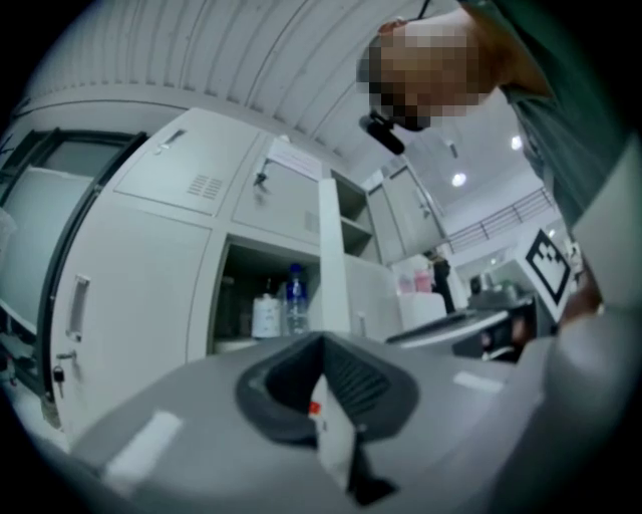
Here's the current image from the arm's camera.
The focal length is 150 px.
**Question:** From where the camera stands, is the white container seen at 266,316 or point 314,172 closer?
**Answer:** the white container seen at 266,316

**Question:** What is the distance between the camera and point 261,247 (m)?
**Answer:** 0.317 meters

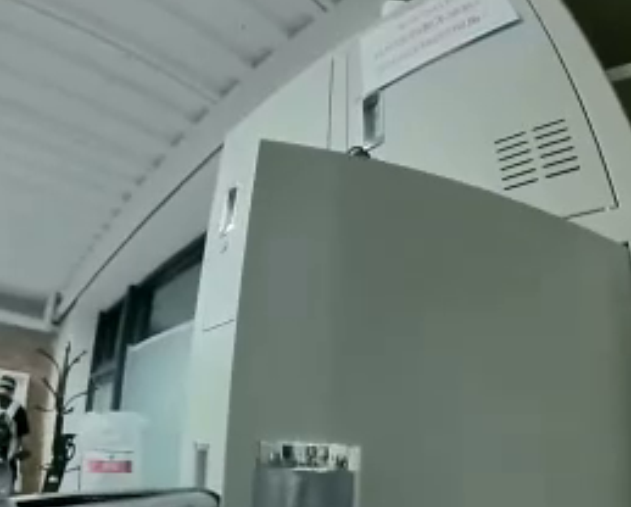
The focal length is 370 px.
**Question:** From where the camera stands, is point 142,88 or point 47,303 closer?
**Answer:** point 142,88

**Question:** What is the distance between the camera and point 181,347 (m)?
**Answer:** 2.199 meters

